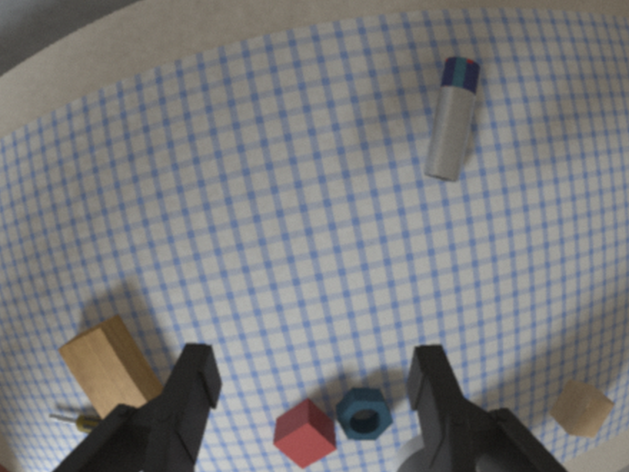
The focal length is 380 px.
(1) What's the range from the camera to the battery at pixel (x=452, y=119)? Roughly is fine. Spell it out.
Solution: Seven inches.
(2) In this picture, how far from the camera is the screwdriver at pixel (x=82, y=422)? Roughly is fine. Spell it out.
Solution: Nine inches.
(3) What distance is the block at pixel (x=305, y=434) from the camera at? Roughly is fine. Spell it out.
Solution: Eight inches.
